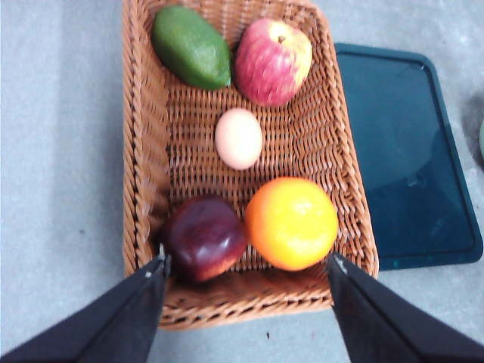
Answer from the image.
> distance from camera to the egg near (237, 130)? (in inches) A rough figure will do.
~12 in.
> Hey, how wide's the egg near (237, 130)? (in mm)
~42 mm.
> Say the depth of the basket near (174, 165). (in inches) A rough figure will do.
~12 in.
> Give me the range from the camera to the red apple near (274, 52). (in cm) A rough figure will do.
~30 cm.
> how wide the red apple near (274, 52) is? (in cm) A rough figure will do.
~7 cm.
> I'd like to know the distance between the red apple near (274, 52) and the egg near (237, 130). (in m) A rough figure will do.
~0.07 m.
